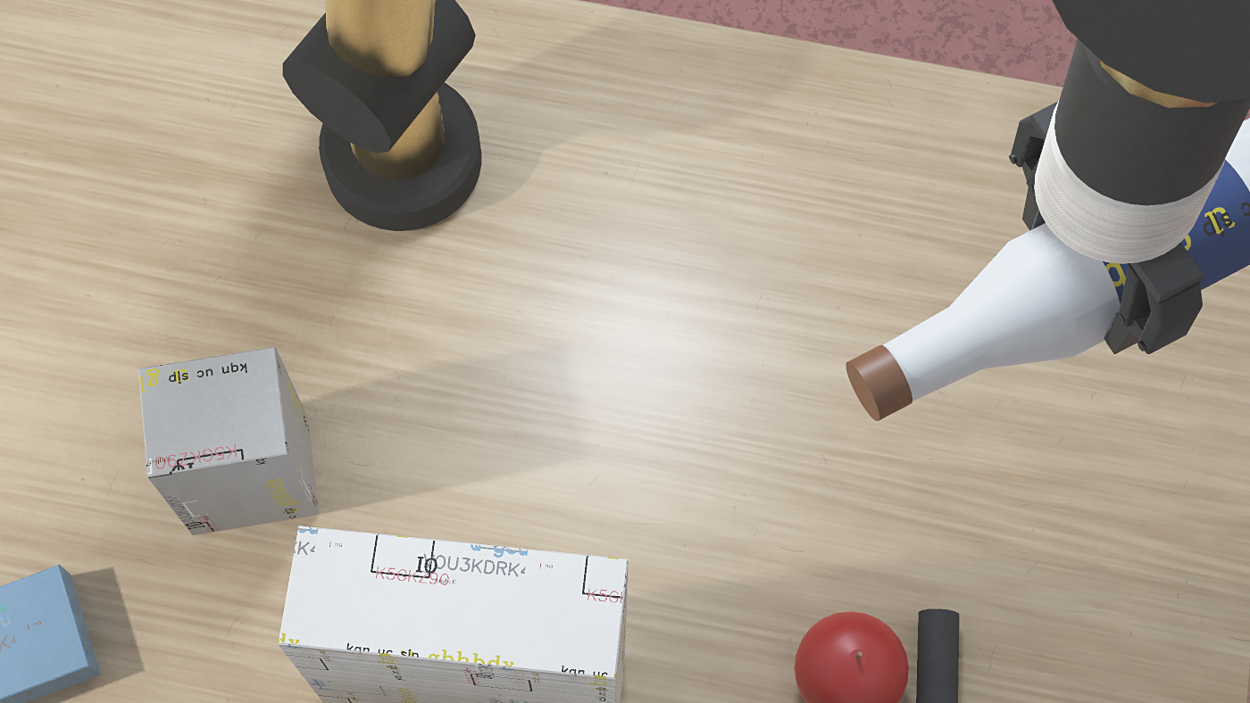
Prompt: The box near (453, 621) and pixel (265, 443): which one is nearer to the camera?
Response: Should be the box near (453, 621).

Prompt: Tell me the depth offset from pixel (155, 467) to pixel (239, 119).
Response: Something like 21.9cm.

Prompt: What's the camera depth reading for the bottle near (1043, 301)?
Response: 80.7cm from the camera.

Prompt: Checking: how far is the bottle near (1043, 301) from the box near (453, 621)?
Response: Just about 32.5cm.

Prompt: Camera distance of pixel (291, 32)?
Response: Depth: 128.0cm.

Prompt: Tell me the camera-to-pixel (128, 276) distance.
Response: I'd estimate 121.1cm.

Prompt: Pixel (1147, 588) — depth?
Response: The depth is 113.9cm.

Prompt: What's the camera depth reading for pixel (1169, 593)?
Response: Estimated at 113.8cm.

